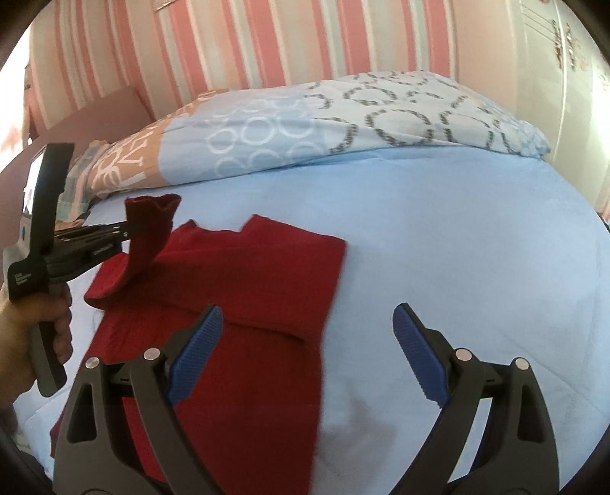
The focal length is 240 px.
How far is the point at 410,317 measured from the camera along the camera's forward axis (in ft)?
0.306

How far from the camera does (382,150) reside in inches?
19.96

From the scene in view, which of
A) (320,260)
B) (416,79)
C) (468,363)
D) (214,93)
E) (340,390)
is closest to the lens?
(468,363)

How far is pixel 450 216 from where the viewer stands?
35.0cm

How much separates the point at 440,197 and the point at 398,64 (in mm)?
1207

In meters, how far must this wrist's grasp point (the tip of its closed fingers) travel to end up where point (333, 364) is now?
0.139

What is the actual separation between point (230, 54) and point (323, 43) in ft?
1.902

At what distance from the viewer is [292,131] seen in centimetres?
51.8

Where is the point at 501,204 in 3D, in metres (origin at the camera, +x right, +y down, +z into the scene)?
(0.388, -0.077, 0.341)

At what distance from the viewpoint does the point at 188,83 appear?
3.920 ft

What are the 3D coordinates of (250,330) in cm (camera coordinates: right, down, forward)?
(-6.6, 10.5, 26.5)

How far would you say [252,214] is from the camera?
1.477 ft

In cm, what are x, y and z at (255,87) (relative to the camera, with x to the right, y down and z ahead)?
(-31.6, -99.6, 123.5)

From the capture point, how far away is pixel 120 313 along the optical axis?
0.305 metres

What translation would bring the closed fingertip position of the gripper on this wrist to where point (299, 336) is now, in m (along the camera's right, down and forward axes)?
(-0.008, 0.067, 0.118)

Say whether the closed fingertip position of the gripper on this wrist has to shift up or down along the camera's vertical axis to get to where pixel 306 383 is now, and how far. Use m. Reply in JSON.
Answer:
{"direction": "down", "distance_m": 0.107}

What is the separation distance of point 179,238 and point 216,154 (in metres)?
0.268

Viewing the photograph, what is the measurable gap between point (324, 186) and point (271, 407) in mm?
404

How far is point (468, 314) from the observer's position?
229 millimetres

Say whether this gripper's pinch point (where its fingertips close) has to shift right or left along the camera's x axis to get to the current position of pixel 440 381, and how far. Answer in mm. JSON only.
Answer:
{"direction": "right", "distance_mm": 46}

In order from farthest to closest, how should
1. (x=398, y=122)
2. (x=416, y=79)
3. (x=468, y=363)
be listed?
(x=416, y=79), (x=398, y=122), (x=468, y=363)

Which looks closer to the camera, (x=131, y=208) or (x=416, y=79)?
(x=131, y=208)

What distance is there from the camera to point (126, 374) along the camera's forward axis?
5.8 cm

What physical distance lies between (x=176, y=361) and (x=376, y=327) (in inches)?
9.03

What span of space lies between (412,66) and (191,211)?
4.722 ft

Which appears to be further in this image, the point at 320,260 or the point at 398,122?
the point at 398,122

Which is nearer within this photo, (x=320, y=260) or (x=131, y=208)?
(x=131, y=208)
